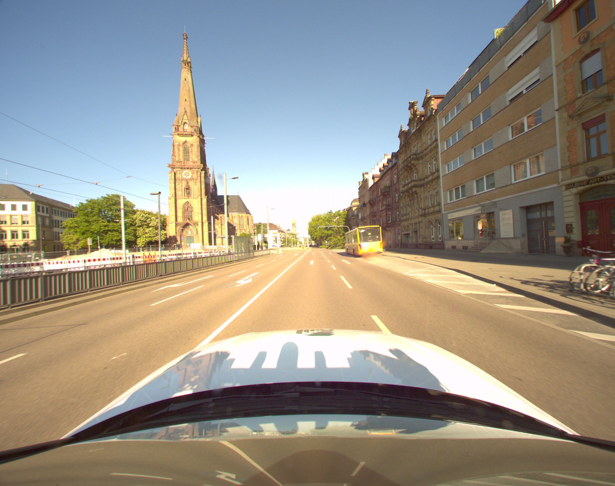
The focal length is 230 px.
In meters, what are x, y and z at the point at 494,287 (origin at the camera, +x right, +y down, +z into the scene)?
(5.58, 1.37, 7.02)

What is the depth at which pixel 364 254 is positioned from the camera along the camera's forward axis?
2435 centimetres

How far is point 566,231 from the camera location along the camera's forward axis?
1441 centimetres

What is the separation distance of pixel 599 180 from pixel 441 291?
1385 centimetres

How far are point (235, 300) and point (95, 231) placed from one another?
261 ft

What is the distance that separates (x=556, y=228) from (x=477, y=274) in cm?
1211

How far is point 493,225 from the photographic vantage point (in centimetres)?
2093

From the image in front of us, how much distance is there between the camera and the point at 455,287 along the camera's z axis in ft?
24.2

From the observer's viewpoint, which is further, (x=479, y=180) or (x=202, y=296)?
(x=479, y=180)

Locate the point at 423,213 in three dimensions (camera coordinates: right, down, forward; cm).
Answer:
(1591, -388, 3271)

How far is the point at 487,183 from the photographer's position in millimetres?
21203

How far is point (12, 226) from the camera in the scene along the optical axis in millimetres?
71269

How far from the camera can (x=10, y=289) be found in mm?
6340

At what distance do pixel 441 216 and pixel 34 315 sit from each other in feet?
109

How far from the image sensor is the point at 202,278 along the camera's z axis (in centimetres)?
1274

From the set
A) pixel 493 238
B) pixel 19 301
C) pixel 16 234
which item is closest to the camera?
pixel 19 301

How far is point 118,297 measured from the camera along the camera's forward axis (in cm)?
844

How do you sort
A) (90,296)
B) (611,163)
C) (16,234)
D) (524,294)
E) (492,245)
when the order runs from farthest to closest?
(16,234) → (492,245) → (611,163) → (90,296) → (524,294)

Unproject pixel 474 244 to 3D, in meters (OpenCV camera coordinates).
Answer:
(16.22, 0.23, 22.89)

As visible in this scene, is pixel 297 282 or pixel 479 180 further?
pixel 479 180

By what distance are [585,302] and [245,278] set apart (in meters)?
11.2

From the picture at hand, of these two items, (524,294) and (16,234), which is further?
(16,234)

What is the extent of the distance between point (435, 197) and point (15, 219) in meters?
116
